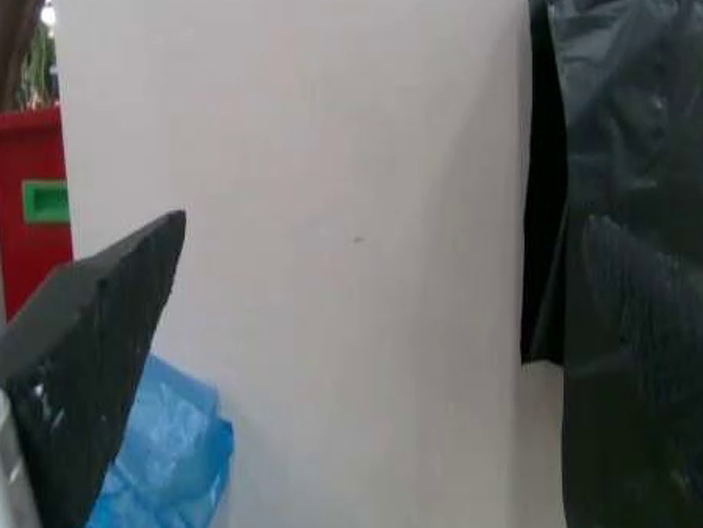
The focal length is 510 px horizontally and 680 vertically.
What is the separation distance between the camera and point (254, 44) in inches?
17.11

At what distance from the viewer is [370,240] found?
46.8 centimetres

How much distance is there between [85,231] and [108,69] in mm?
115

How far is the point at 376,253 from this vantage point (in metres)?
0.47

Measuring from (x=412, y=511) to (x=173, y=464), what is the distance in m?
0.24

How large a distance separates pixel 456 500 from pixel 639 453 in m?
0.20

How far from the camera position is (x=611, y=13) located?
355 mm

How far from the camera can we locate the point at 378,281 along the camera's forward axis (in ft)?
1.56

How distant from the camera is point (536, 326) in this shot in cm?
45.0

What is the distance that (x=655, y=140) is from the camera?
36.4 centimetres

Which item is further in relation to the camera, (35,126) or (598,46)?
(35,126)

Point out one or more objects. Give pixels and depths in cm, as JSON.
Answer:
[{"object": "bag", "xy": [697, 196], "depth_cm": 38.5}]

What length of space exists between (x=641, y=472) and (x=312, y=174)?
1.014ft

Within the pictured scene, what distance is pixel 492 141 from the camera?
0.45m

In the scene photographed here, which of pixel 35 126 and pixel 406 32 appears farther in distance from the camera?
pixel 35 126

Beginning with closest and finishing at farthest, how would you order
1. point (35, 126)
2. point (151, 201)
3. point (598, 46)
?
point (598, 46) → point (151, 201) → point (35, 126)

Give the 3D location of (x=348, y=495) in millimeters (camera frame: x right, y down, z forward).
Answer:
(-3, 175, 519)

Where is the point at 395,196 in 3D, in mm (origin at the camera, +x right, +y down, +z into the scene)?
(40, -46, 460)
